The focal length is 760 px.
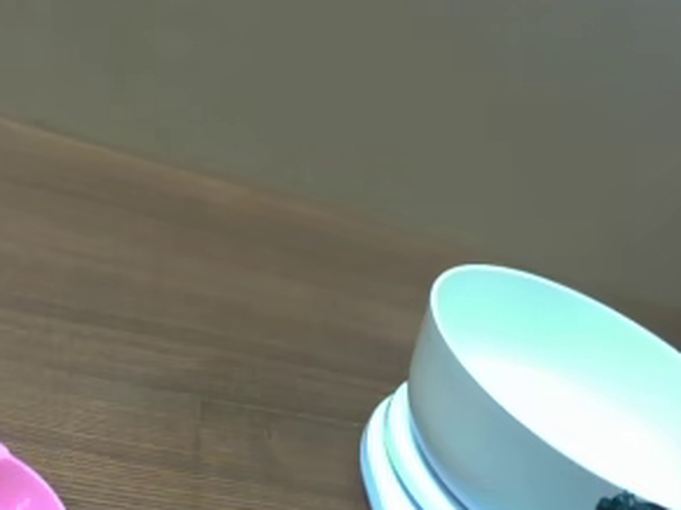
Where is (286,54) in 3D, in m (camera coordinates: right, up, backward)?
(-0.043, 0.154, -0.587)

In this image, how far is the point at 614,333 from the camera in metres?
0.422

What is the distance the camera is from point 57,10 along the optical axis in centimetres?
53.5

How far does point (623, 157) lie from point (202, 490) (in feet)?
1.679

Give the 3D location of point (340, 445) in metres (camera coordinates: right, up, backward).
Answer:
(-0.001, -0.100, -0.397)

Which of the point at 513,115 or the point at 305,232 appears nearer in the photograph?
the point at 305,232

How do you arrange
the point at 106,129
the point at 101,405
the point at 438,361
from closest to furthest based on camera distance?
the point at 438,361
the point at 101,405
the point at 106,129

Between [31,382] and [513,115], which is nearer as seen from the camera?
[31,382]

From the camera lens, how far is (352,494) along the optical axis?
37.0 cm

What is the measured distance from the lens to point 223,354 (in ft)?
1.384

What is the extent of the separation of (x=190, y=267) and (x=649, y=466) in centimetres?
28.5

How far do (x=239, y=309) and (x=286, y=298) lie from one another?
46 millimetres

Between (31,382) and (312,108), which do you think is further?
(312,108)

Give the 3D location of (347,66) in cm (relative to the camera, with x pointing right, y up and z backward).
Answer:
(0.3, 14.7, -60.1)

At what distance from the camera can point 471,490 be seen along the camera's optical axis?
317 millimetres

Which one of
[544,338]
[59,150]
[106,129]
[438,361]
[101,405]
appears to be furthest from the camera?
[106,129]

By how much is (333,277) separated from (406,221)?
6.08 inches

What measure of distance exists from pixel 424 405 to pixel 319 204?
34.2cm

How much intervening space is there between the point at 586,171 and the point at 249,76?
0.313m

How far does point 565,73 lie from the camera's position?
0.640m

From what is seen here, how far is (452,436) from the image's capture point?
1.046ft

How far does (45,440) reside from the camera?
31.5 cm

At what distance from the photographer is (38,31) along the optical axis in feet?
1.770
